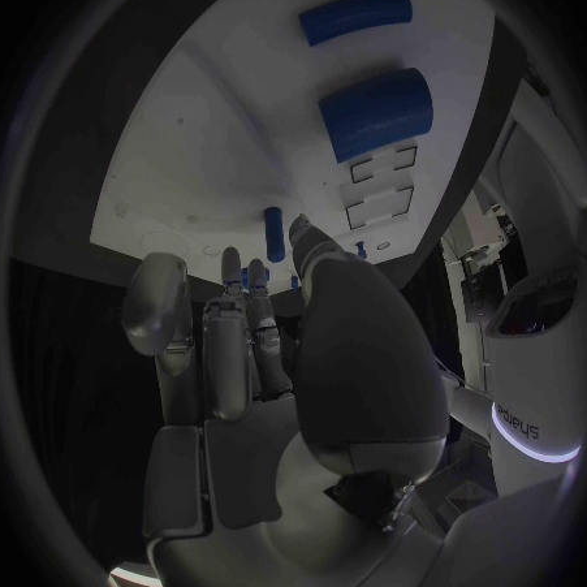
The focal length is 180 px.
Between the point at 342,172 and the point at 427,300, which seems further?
the point at 427,300

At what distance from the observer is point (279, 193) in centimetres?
13.6

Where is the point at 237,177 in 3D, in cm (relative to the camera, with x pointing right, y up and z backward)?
(-4.0, 6.7, -11.3)

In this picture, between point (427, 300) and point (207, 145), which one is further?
point (427, 300)

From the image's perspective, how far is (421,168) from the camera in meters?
0.129

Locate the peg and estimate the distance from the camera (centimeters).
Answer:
(272, 231), 14.7 centimeters

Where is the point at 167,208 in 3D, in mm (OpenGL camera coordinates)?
(-104, 56, -117)

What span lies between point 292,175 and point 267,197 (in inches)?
1.03

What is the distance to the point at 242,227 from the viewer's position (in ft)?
0.539

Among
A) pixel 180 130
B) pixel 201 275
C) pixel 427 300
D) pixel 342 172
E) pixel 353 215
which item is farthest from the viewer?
pixel 427 300

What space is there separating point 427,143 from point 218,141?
16.5 cm

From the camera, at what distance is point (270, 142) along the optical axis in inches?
4.20

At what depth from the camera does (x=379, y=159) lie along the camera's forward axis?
114 mm

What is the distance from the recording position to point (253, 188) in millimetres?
125

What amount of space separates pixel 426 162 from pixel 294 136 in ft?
0.419

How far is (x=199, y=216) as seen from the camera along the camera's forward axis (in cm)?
13.7

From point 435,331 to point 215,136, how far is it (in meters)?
1.599

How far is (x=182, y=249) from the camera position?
19.8 cm
